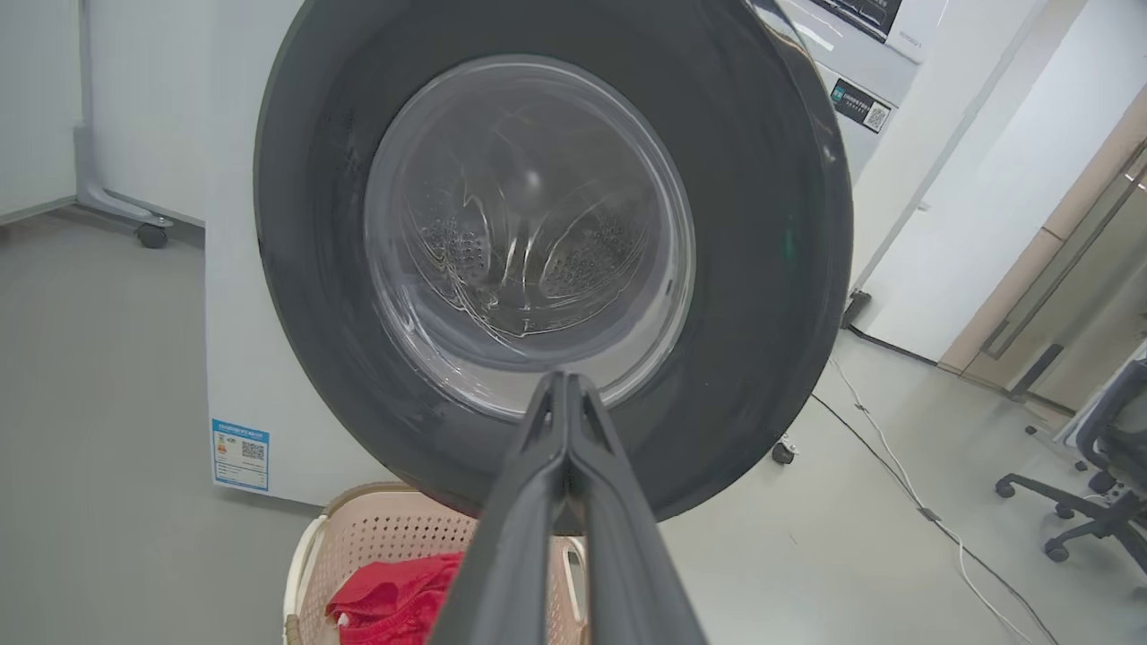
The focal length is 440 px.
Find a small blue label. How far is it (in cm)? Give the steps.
Position in the image: (240, 444)
Opposite edges: (213, 455), (268, 455)
Span in the image = 268 - 213 = 55 px
True span ≈ 6.6 cm
Depth = focal length × true span / span in the image = 440 × 6.6 / 55 = 52.8 cm
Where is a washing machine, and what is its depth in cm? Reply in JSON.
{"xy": [527, 182], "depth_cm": 42.1}
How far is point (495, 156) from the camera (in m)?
0.41
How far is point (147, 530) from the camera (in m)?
0.42
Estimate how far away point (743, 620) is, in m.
0.74
